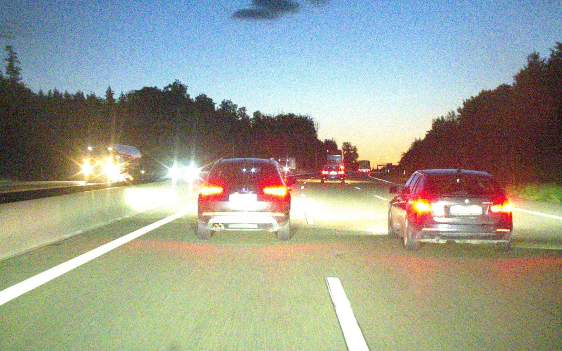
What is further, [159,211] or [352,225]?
[159,211]

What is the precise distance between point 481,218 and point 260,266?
338cm

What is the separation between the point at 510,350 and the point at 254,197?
884cm

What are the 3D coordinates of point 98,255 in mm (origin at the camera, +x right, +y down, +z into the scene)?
(-2844, 1315, 15797)

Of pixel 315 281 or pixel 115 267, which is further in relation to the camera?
pixel 115 267

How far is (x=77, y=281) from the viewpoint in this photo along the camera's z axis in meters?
12.4

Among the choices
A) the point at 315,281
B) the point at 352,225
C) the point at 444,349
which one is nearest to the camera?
the point at 444,349

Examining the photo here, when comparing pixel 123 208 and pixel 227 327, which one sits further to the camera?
pixel 123 208

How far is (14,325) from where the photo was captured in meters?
9.17

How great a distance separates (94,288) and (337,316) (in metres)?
3.35

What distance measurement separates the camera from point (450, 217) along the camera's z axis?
591 inches

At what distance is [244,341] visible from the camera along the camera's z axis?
336 inches

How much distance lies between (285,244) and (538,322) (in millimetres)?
8562

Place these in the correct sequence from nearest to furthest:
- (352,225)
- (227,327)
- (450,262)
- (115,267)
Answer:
1. (227,327)
2. (115,267)
3. (450,262)
4. (352,225)

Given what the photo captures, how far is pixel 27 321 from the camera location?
9.39 metres

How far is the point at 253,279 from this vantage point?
12974 millimetres

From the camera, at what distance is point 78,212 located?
20.6 m

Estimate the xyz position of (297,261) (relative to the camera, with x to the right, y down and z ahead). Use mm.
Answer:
(276, 1351, 15163)

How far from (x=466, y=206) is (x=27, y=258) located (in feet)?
21.9

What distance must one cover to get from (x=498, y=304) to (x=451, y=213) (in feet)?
14.0

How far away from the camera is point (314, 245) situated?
18445 millimetres

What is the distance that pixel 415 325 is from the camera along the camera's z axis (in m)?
9.54

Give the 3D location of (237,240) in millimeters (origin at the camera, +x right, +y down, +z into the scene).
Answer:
(-799, 1305, 19162)
